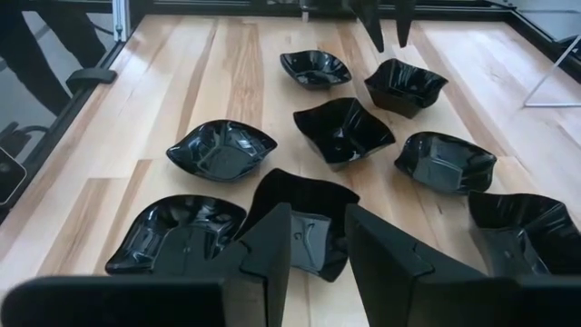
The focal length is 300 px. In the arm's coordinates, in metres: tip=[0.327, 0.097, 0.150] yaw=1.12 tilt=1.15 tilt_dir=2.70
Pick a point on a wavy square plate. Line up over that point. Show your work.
Wavy square plate: at (304, 222)
Going straight down, the gripper lands: below the picture
Error right in the picture ≈ -0.002 m
Error up in the picture ≈ 0.090 m
Picture right, in the arm's axes = (cos(yaw), sin(yaw)) = (cos(1.12), sin(1.12)) = (0.436, 0.900)
Picture up, in the arm's axes = (-sin(yaw), cos(yaw)) = (-0.900, 0.436)
Move = error right * picture right + error up * picture up = -0.002 * (0.436, 0.900) + 0.090 * (-0.900, 0.436) = (-0.082, 0.037) m
Target = tip + move = (0.327, 0.097) + (-0.082, 0.037) = (0.245, 0.134) m
Distance to move = sqrt((-0.082)^2 + 0.037^2) = 0.090 m
Lined up before the move (within 0.02 m)? 0.090 >= 0.02, so no
